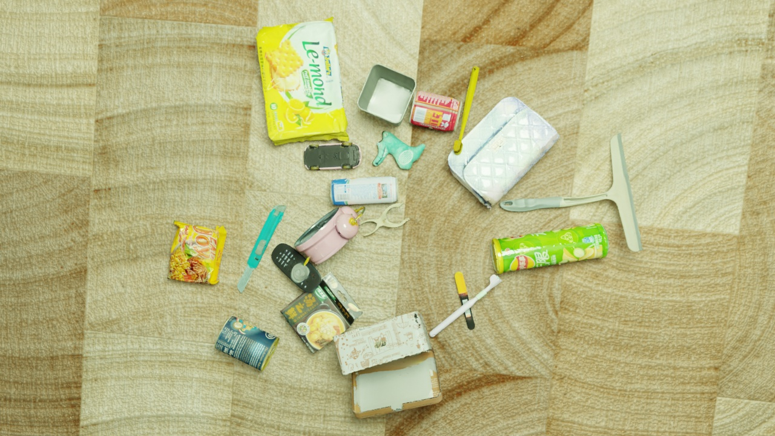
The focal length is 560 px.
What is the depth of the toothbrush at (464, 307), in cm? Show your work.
Opposite edges: (430, 336), (498, 276)
Actual size across the line of sight ≈ 18.5 cm
Apparent size = √((498 - 430)² + (336 - 276)²) = 91 px
Depth = focal length × actual size / apparent size = 560 × 18.5 / 91 = 113.8 cm
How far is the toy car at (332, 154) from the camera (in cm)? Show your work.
Opposite edges: (303, 156), (361, 155)
Actual size across the line of sight ≈ 11.6 cm
Apparent size = √((361 - 303)² + (156 - 155)²) = 58 px
Depth = focal length × actual size / apparent size = 560 × 11.6 / 58 = 112.0 cm
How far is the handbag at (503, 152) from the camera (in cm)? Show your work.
Opposite edges: (536, 112), (464, 187)
Actual size across the line of sight ≈ 20.1 cm
Apparent size = √((536 - 464)² + (187 - 112)²) = 104 px
Depth = focal length × actual size / apparent size = 560 × 20.1 / 104 = 108.2 cm
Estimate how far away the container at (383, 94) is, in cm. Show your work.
Opposite edges: (363, 85), (409, 105)
Actual size across the line of sight ≈ 9.5 cm
Apparent size = √((409 - 363)² + (105 - 85)²) = 50 px
Depth = focal length × actual size / apparent size = 560 × 9.5 / 50 = 106.4 cm
